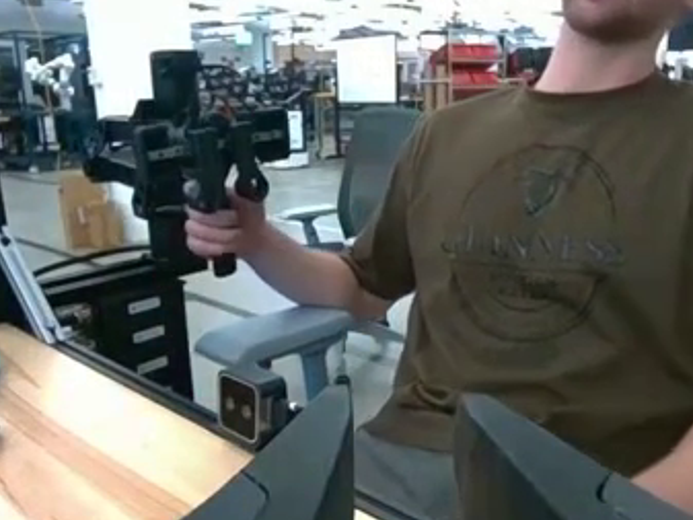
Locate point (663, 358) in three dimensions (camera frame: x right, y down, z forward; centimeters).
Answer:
(26.2, 8.2, 54.7)

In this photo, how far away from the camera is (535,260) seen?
0.586m

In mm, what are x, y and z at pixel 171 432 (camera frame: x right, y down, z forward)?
(-130, 129, 488)

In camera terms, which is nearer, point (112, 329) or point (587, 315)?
point (587, 315)

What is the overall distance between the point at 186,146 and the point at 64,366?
0.851 feet

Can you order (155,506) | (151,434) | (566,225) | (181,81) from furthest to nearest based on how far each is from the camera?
(181,81) → (566,225) → (151,434) → (155,506)

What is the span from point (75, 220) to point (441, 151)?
3.193 metres

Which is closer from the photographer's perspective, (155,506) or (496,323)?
(155,506)

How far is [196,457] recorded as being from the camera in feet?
1.487

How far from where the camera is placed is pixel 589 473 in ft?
0.240

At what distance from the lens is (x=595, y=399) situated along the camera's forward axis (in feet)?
1.839

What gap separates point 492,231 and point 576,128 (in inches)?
4.53

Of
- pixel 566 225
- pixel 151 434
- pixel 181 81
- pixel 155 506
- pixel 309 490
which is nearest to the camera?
pixel 309 490

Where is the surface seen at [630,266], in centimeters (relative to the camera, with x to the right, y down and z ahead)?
(23.3, 0.5, 54.8)

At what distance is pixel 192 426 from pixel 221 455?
49 mm

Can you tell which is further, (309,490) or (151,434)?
(151,434)

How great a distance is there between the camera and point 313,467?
7.5 centimetres

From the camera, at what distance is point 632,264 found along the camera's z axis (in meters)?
0.547

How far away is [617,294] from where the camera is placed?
1.812 ft

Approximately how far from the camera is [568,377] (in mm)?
567

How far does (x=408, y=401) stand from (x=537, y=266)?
194mm

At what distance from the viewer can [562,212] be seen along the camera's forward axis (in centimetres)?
58.1

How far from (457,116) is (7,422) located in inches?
19.57
